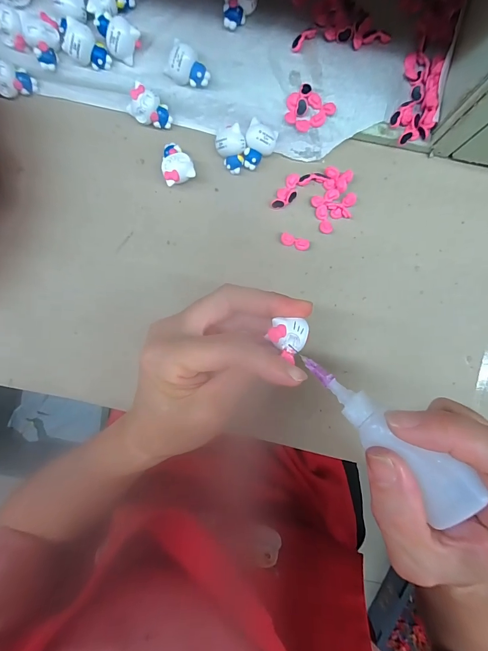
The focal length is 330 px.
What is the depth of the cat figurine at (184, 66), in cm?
26.0
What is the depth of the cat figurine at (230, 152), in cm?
27.1
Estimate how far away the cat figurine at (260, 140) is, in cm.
27.2
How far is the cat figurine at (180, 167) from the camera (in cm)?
27.7
